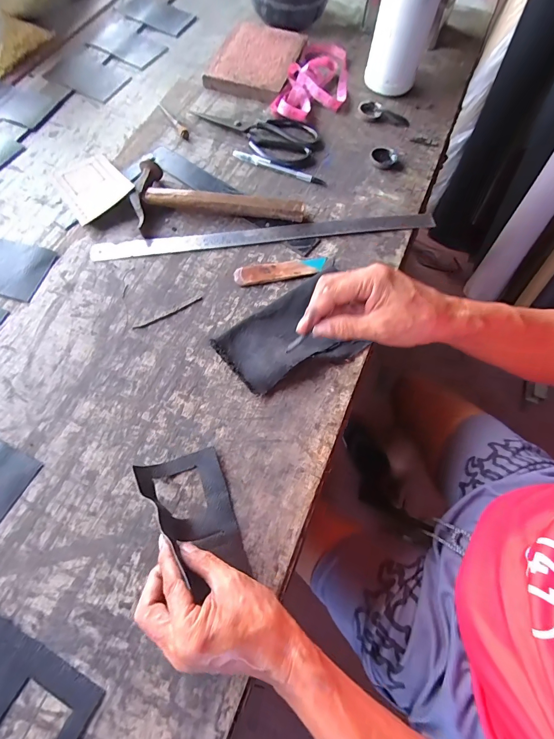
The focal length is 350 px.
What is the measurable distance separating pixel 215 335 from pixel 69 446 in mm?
198

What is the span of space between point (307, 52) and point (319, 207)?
39.7 cm

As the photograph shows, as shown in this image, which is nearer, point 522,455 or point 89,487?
point 89,487

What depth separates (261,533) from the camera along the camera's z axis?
0.343 meters

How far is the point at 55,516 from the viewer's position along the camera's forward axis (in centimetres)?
34.0

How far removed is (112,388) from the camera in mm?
394

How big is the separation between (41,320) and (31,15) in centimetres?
63.6

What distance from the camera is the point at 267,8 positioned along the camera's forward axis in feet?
2.150

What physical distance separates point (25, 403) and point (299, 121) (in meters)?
0.578

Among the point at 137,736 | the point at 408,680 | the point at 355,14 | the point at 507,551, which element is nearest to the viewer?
the point at 137,736

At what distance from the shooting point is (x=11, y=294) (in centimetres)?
43.4

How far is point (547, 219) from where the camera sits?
1295mm

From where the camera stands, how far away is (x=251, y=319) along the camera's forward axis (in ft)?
1.413

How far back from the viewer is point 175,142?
0.555 m

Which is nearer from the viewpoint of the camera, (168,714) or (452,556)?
(168,714)

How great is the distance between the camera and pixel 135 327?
42.5 cm

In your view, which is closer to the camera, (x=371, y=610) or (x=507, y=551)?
(x=507, y=551)

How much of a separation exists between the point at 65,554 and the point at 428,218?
0.604 m

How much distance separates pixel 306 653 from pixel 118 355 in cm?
34.3

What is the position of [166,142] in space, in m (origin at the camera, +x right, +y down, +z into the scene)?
(-0.176, -0.362, 0.555)

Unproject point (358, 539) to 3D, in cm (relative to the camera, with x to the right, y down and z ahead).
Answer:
(12.1, 25.1, 51.4)

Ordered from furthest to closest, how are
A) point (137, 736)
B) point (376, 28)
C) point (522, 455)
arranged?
point (376, 28)
point (522, 455)
point (137, 736)

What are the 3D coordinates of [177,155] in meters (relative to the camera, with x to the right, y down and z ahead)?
(-0.155, -0.334, 0.544)
